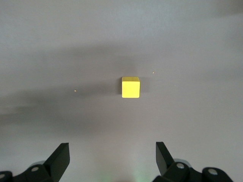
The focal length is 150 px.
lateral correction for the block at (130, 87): right: 3.6 centimetres
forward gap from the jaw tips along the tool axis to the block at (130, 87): 25.4 centimetres
